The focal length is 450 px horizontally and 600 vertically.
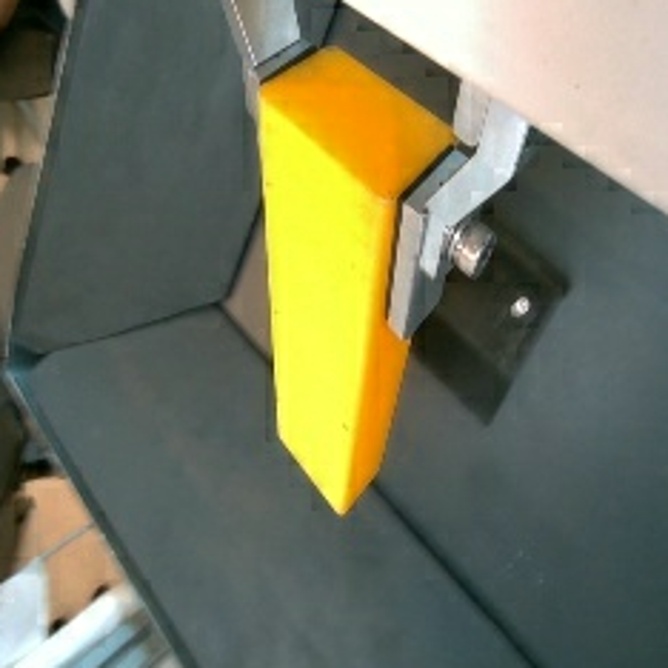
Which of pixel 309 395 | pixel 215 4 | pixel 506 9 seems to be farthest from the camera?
pixel 215 4

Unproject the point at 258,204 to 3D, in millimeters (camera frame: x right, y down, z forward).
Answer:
(-83, -107, 488)

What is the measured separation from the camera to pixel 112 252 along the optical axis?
48.2 cm

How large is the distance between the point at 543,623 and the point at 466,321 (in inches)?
8.38

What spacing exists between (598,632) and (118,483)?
45.6 centimetres

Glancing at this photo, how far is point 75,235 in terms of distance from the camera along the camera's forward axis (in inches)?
18.37

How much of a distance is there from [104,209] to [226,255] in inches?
5.19

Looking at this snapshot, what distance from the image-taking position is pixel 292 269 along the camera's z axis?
15.8cm

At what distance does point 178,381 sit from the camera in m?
0.497

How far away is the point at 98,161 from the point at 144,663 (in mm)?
379

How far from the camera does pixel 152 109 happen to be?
17.11 inches

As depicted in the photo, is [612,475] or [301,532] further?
[301,532]

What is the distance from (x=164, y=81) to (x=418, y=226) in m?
0.403

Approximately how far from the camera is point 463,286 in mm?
396

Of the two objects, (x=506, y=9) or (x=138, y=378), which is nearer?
(x=506, y=9)

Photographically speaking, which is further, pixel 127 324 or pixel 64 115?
pixel 127 324

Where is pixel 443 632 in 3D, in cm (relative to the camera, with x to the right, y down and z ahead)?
(10.0, 20.3, 40.5)

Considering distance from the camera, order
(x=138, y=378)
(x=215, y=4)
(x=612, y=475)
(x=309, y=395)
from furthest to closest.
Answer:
(x=138, y=378) → (x=215, y=4) → (x=612, y=475) → (x=309, y=395)

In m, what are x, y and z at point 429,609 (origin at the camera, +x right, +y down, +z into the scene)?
(0.088, 0.191, 0.412)

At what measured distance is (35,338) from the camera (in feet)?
1.646

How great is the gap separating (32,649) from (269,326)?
317mm

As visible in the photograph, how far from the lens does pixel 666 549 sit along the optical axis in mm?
350

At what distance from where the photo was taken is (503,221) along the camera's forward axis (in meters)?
0.383
